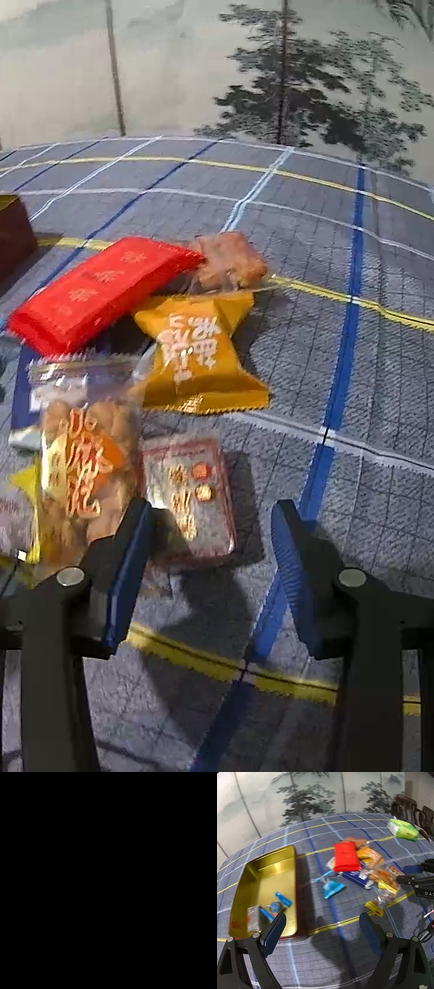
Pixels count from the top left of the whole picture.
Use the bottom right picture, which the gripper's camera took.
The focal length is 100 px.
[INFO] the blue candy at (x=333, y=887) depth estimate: 7.9 inches
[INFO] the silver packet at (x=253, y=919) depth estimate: 6.4 inches
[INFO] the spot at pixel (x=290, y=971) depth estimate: 4.7 inches
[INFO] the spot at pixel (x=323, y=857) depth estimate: 11.1 inches
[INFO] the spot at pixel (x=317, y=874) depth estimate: 9.7 inches
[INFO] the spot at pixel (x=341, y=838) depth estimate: 13.4 inches
